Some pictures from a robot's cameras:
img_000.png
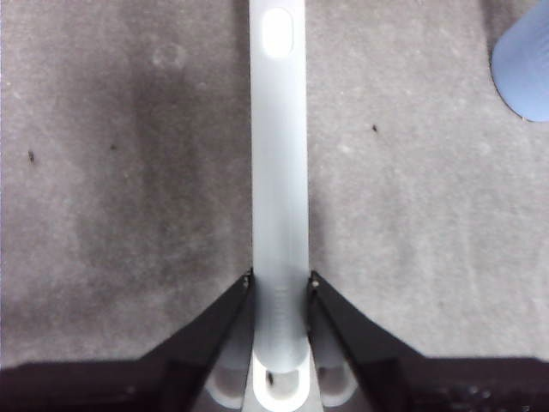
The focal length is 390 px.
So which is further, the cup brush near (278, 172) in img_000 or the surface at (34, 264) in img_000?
Of the cup brush near (278, 172) in img_000 and the surface at (34, 264) in img_000, the camera is farther from the surface at (34, 264) in img_000.
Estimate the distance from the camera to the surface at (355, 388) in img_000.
The distance from the camera to the surface at (355, 388) in img_000 is 0.080 metres.
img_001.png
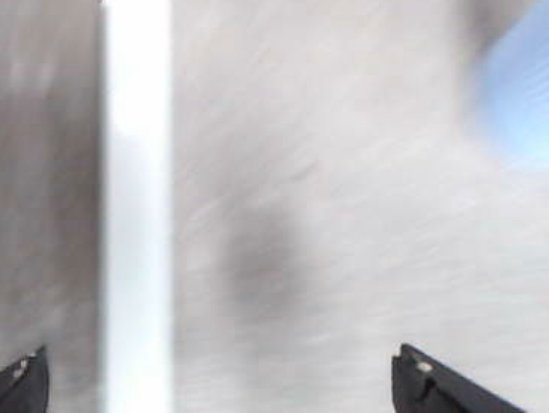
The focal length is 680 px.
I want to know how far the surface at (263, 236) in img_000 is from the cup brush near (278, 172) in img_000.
The distance from the surface at (263, 236) in img_000 to the cup brush near (278, 172) in img_000 is 0.020 metres.
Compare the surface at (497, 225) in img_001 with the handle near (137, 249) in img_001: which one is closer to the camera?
Out of the surface at (497, 225) in img_001 and the handle near (137, 249) in img_001, closest to the camera is the handle near (137, 249) in img_001.
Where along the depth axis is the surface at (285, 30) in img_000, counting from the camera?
The range from the camera to the surface at (285, 30) in img_000 is 0.118 metres.
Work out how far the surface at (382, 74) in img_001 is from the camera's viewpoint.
Along the camera's viewing axis, the surface at (382, 74) in img_001 is 0.274 metres out.
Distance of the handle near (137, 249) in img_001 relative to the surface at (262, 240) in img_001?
Going straight from the surface at (262, 240) in img_001 to the handle near (137, 249) in img_001 covers 0.046 metres.
